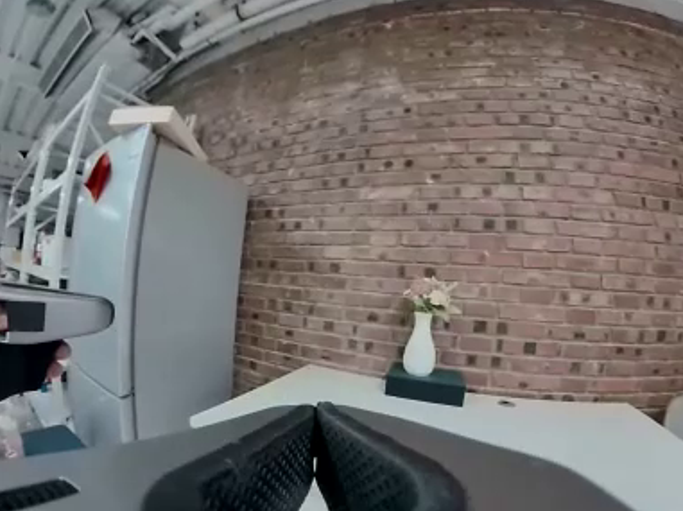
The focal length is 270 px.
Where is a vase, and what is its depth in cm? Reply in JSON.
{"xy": [420, 357], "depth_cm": 82.4}
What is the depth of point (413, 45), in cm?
105.2
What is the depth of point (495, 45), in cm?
88.8
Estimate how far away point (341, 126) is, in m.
1.164
